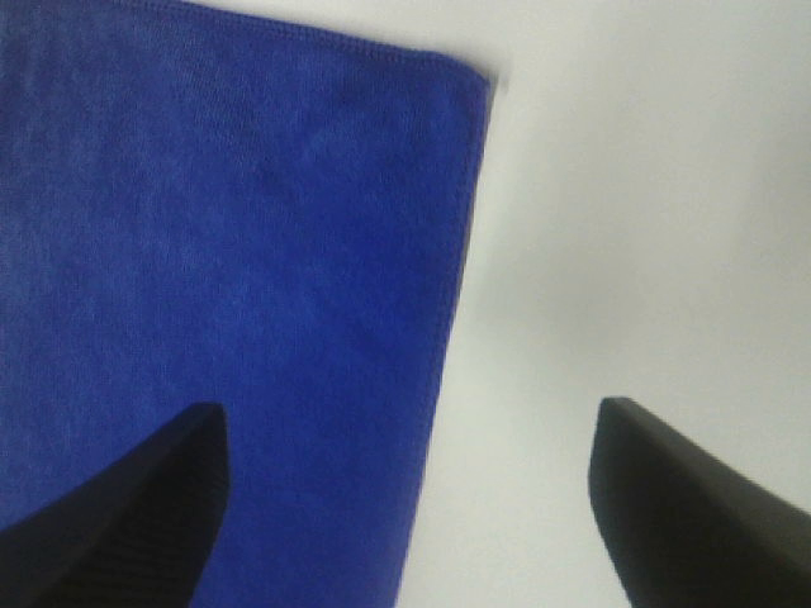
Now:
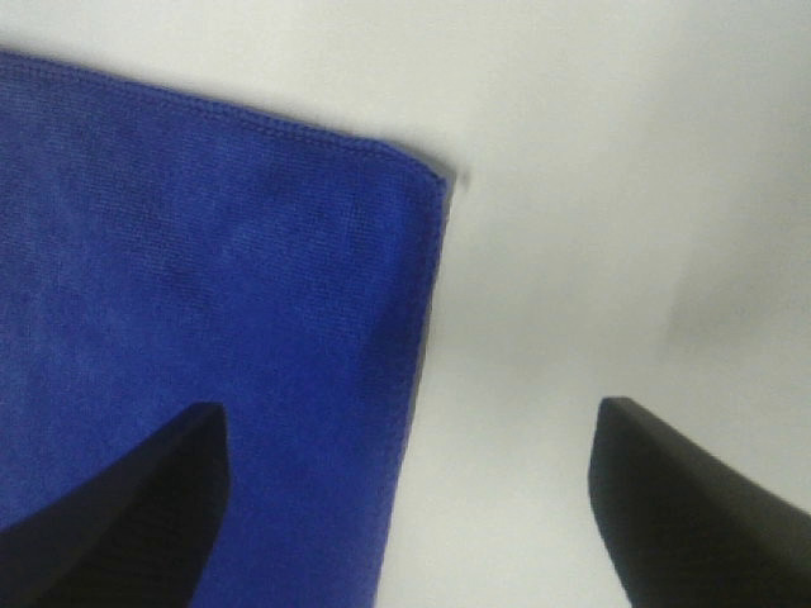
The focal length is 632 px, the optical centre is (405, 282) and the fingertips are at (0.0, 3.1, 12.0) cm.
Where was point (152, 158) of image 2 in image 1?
[246, 76]
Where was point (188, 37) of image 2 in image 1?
out of view
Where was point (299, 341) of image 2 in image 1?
[368, 225]
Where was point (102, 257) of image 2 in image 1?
[204, 161]
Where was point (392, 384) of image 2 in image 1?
[443, 258]
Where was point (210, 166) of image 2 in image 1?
[294, 81]
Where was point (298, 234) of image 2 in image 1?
[367, 135]
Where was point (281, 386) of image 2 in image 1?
[352, 267]
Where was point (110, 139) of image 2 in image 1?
[212, 61]
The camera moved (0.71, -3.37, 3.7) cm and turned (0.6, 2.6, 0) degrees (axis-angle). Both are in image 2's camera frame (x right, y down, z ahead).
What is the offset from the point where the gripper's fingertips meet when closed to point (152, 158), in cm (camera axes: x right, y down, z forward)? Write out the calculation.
In image 1: (246, 76)
Lens distortion: small
Without the rotation = (246, 76) rotated by (-0.6, -2.6, 0) degrees = (216, 81)
Parallax in y = 81 - 158 = -77 px
Pixels from centre = 81 - 282 = -201 px
Depth = (focal length * move down - pixels from centre * move ahead) / parallax = (632 * (-3.37) - (-201) * 3.7) / (-77) = (-2129.84 - (-743.7)) / (-77) = -1386.14 / (-77) = 18.0 cm
Right of the camera = (x - centre x) * depth / focal length = (152 - 405) * 18.0 / 632 = -7.2 cm
Down from the camera = (y - centre y) * depth / focal length = (158 - 282) * 18.0 / 632 = -3.5 cm
From the fingertips = (right, down, depth) - fingertips = (-7.2, -3.5, 18.0) - (0.0, 3.1, 12.0) = (-7.2, -6.6, 6.0) cm
Would closing now pinch that exact spot? no
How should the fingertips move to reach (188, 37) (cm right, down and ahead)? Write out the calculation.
In image 1: out of view, so can't triangulate
Depth ≈ 17.9 cm
Right of the camera = (x - centre x) * depth / focal length = (188 - 405) * 17.9 / 632 = -6.1 cm
Down from the camera = (y - centre y) * depth / focal length = (37 - 282) * 17.9 / 632 = -6.9 cm
From the fingertips = (right, down, depth) - fingertips = (-6.1, -6.9, 17.9) - (0.0, 3.1, 12.0) = (-6.1, -10.0, 5.9) cm
Would closing now pinch that exact spot? no
